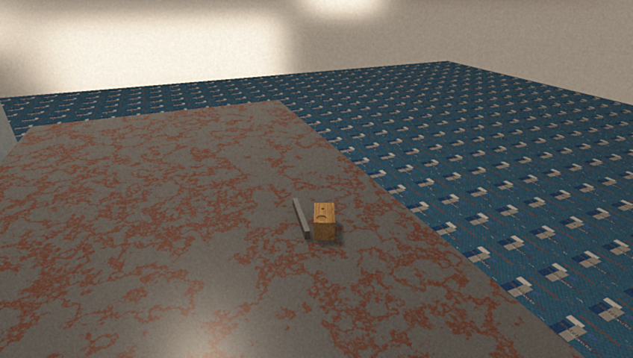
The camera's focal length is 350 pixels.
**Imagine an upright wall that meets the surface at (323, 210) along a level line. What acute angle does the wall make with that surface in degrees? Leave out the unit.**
90

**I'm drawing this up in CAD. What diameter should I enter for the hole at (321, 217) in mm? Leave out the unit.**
21

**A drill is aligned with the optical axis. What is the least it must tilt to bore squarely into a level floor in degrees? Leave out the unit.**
62

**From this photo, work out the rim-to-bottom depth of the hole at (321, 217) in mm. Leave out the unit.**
4

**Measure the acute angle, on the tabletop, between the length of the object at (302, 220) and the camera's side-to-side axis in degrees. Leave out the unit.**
76

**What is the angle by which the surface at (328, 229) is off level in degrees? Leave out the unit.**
90

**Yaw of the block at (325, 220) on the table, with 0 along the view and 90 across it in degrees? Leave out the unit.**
0

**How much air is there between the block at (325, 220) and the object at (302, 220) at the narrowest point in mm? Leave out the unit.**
8

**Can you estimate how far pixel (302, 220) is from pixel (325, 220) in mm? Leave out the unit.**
63

